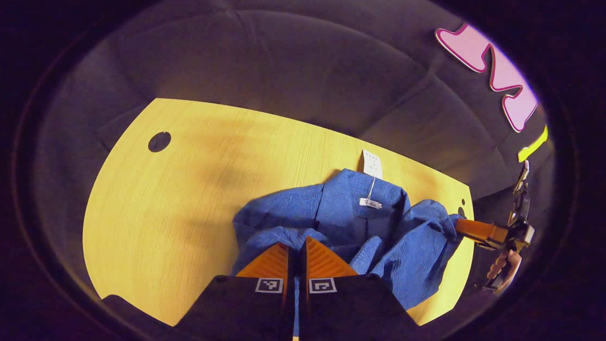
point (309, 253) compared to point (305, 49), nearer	point (309, 253)
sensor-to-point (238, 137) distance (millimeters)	348
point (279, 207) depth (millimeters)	273
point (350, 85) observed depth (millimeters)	281
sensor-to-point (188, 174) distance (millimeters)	279
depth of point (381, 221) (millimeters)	307
